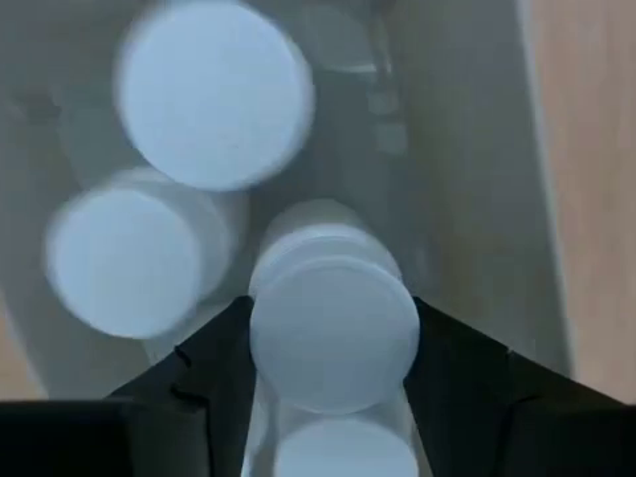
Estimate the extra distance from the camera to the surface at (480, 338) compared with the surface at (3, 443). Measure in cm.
~4.8 cm
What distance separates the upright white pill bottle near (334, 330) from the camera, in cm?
~8.8 cm
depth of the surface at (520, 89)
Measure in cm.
~14.3 cm
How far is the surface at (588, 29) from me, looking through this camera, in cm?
~15.6 cm
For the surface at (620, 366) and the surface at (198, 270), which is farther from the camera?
the surface at (620, 366)
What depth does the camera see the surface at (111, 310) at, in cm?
~11.2 cm
